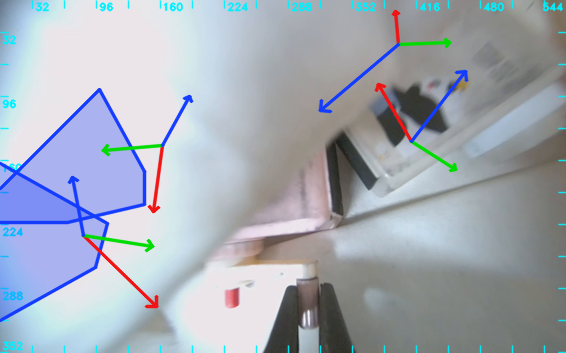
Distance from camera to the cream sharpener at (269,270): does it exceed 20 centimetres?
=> No
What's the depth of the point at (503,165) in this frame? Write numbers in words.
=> Ten centimetres
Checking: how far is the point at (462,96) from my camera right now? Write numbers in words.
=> Ten centimetres
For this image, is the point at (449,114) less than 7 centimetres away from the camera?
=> No
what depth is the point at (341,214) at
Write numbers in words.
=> Twelve centimetres
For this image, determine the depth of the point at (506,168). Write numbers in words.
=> Ten centimetres
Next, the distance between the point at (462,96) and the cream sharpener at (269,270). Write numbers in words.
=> Thirteen centimetres
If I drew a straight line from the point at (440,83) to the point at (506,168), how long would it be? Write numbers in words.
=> Five centimetres
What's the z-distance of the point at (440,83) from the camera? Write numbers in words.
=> Ten centimetres
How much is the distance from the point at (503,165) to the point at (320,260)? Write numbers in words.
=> Eleven centimetres
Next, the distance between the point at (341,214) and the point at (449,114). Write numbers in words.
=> Seven centimetres
